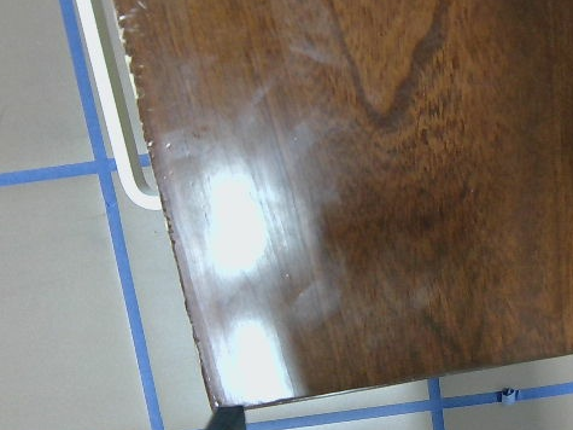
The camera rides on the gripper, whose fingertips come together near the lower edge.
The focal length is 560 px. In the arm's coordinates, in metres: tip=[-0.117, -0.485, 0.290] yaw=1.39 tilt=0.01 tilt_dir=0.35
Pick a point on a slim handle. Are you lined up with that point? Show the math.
Slim handle: at (116, 103)
Where the gripper would land: (398, 318)
Error right in the image: about -0.139 m
Error up in the image: about 0.101 m
Image right, in the arm's axes = (cos(yaw), sin(yaw)) = (cos(1.39), sin(1.39)) = (0.180, 0.984)
Image up, in the arm's axes = (-sin(yaw), cos(yaw)) = (-0.984, 0.180)
Move = error right * image right + error up * image up = -0.139 * (0.180, 0.984) + 0.101 * (-0.984, 0.180) = (-0.124, -0.119) m
Target = tip + move = (-0.117, -0.485) + (-0.124, -0.119) = (-0.241, -0.604) m
Distance to move = sqrt((-0.124)^2 + (-0.119)^2) = 0.172 m
Lined up (within 0.02 m)? 0.172 >= 0.02, so no
